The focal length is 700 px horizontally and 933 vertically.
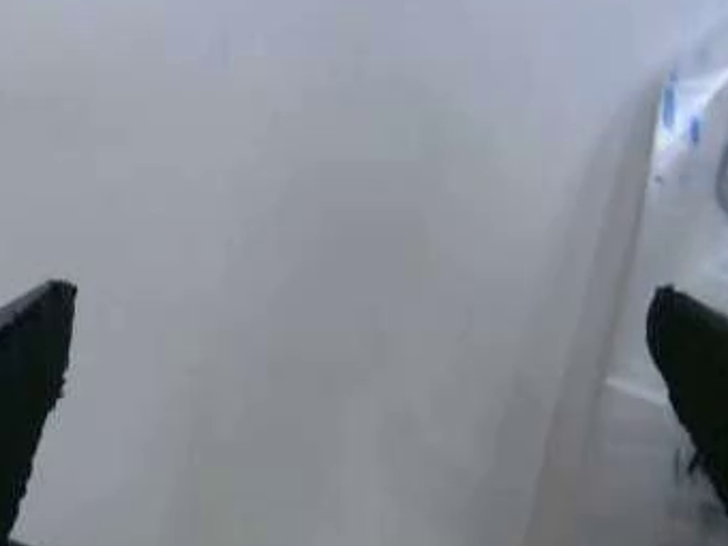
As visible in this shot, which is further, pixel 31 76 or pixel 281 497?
pixel 281 497

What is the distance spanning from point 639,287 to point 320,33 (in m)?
0.228

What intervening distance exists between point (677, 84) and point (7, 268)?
0.453 meters

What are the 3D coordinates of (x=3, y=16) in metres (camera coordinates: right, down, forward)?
(-0.237, -0.128, 0.441)

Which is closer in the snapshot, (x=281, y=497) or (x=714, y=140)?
(x=714, y=140)

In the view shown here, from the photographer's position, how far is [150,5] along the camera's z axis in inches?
17.29

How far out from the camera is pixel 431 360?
499 mm

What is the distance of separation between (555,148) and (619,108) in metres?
0.042

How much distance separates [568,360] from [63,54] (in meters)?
0.378

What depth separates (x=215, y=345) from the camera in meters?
0.497

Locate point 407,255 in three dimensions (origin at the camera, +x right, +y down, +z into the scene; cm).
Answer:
(3.0, -0.9, 48.0)

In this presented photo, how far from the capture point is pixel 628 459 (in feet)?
1.487

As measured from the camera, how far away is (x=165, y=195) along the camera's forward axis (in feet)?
1.543

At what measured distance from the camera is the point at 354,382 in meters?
0.504

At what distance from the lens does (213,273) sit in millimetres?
484

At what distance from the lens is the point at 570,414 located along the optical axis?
49.9 centimetres

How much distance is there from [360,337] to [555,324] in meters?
0.134

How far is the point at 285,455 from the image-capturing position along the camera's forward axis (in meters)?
0.520

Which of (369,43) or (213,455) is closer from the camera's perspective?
(369,43)

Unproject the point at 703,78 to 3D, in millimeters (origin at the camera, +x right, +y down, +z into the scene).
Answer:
(196, -84, 423)

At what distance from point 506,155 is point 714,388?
363 mm
